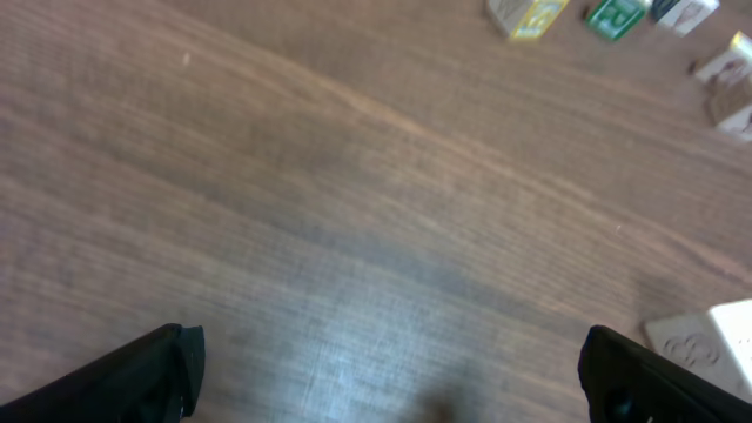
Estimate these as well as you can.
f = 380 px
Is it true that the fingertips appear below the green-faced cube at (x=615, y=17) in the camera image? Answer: Yes.
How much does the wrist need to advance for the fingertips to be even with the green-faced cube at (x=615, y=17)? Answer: Still 23.5 cm.
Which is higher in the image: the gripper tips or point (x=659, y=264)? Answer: Point (x=659, y=264) is higher in the image.
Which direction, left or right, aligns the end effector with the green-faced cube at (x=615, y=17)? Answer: Right!
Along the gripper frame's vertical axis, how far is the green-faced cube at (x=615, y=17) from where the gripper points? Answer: Go 7.9 cm up.
